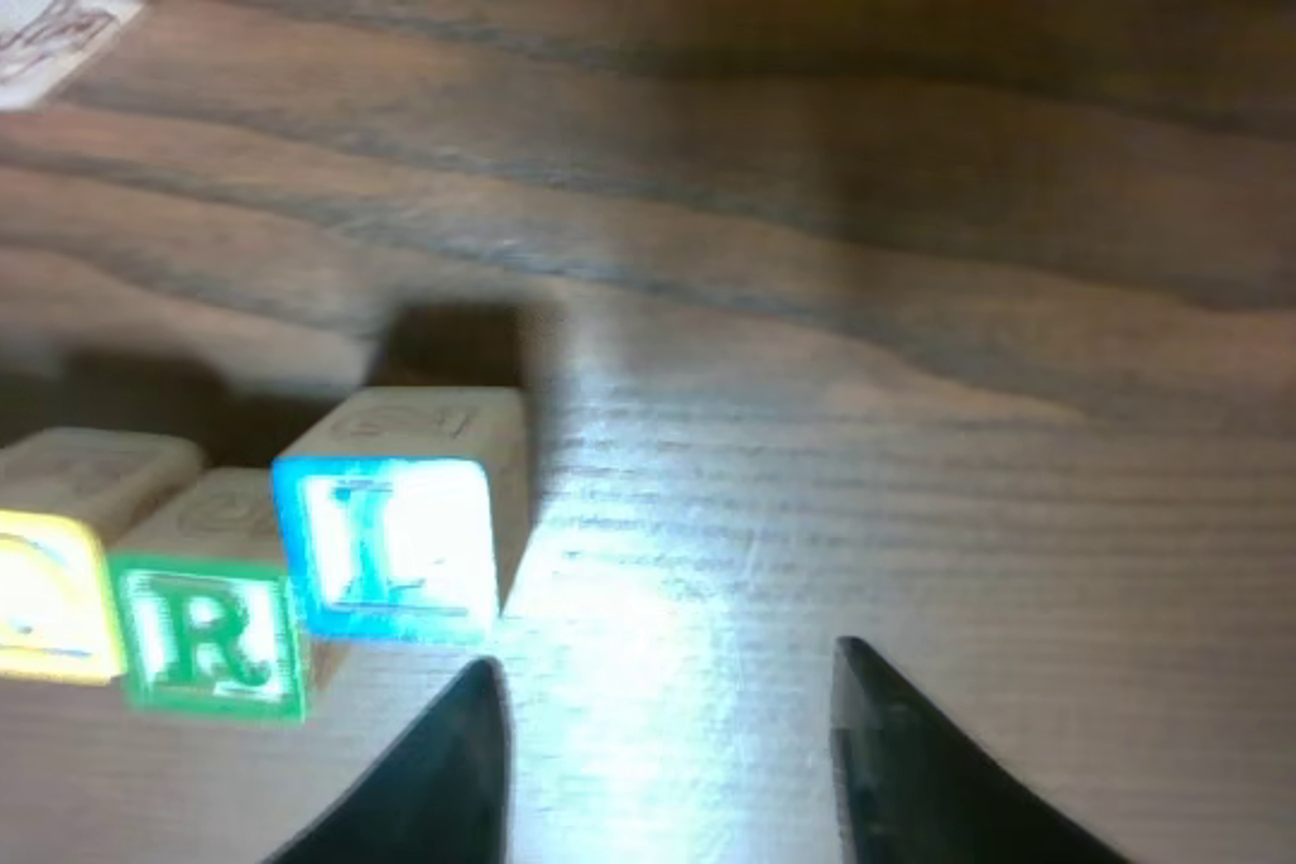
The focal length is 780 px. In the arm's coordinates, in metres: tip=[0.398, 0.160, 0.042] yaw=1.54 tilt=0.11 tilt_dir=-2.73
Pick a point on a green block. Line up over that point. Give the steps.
Green block: pixel (207, 610)
Spot straight below the gripper: (664, 529)
Gap right in the image ≈ -0.069 m
Gap up in the image ≈ -0.001 m
Image right, in the arm's axes = (cos(yaw), sin(yaw)) = (cos(1.54), sin(1.54)) = (0.031, 1.000)
Image up, in the arm's axes = (-sin(yaw), cos(yaw)) = (-1.000, 0.031)
Move = gap right × image right + gap up × image up = -0.069 × (0.031, 1.000) + (-0.001) × (-1.000, 0.031) = (-0.001, -0.069) m
Target = tip + move = (0.398, 0.160) + (-0.001, -0.069) = (0.397, 0.091) m
Distance to move = √((-0.001)² + (-0.069)²) = 0.069 m
Already lined up (within 0.02 m)? 0.069 ≥ 0.02, so no
